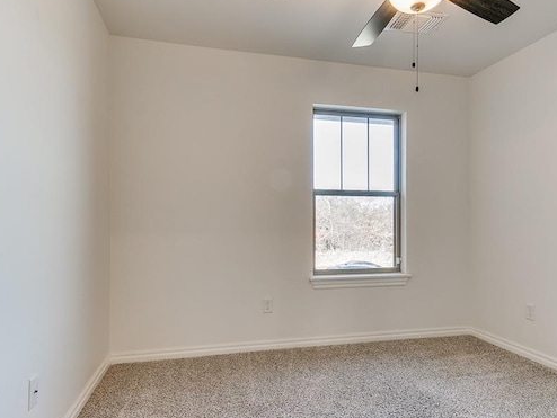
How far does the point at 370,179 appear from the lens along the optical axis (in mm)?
3317

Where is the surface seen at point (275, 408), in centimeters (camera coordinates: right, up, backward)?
(-1, -114, -204)

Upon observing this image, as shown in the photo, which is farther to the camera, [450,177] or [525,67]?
[450,177]

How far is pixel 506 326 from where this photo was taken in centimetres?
289

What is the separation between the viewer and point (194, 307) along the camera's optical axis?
2.93 meters

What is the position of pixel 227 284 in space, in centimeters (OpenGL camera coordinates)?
(-41, -62, -297)

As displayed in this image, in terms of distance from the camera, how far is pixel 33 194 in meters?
1.61

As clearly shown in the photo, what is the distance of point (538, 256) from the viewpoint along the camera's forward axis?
8.56 ft

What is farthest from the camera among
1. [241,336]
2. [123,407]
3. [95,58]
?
[241,336]

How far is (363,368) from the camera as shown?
2.54 metres

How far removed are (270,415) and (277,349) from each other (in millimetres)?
1015

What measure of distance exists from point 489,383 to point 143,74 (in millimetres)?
3329

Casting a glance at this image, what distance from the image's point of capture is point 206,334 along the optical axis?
2.94m

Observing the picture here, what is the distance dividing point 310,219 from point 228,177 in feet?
2.53

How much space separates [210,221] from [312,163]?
3.25ft

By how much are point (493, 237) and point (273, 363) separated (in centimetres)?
218

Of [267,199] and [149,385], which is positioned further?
[267,199]

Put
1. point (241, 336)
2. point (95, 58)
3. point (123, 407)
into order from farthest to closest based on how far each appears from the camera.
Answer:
1. point (241, 336)
2. point (95, 58)
3. point (123, 407)

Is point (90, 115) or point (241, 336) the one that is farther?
point (241, 336)

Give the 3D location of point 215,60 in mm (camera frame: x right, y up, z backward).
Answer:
(-495, 1202, -3022)

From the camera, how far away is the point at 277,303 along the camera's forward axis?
120 inches

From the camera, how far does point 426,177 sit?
329 centimetres

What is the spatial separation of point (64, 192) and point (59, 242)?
0.27m
